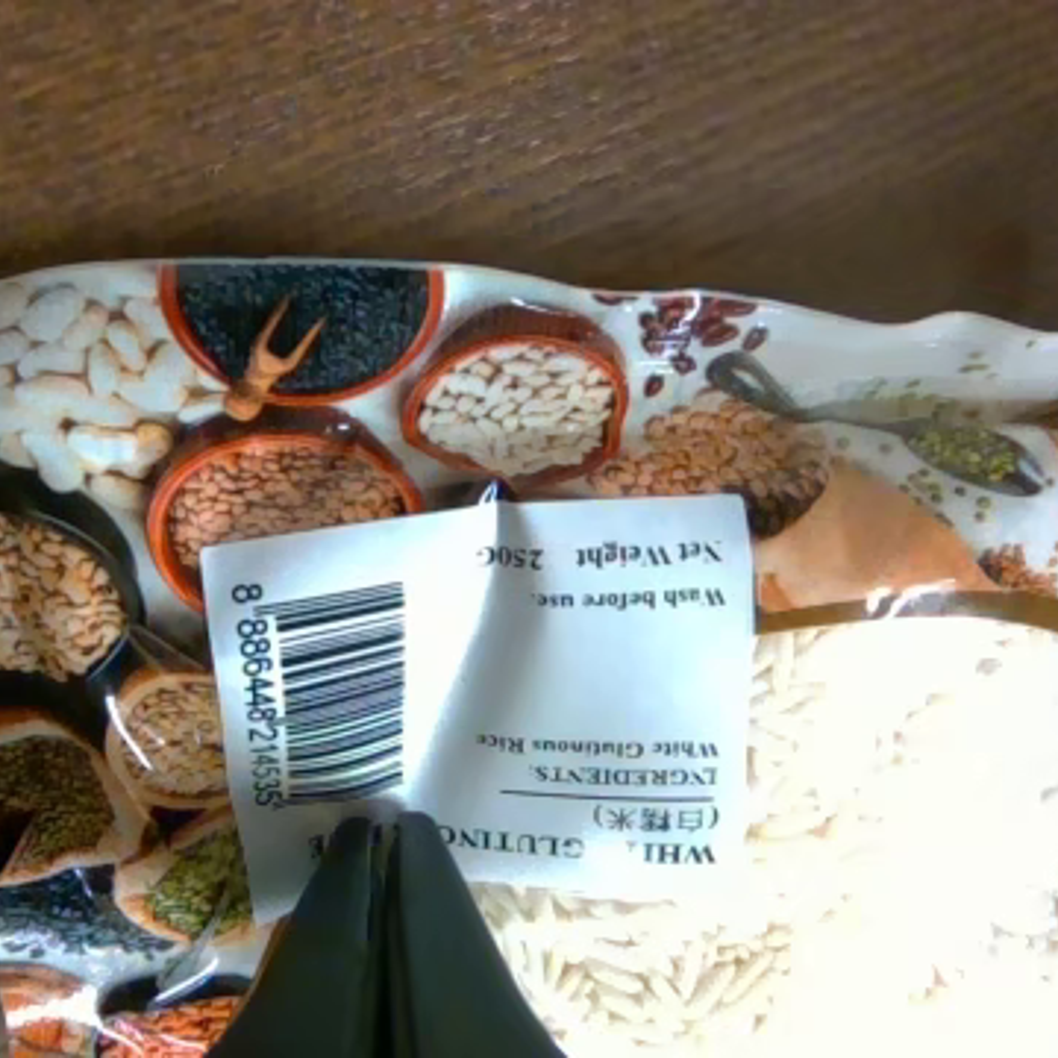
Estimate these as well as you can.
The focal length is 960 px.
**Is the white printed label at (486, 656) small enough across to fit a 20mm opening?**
No.

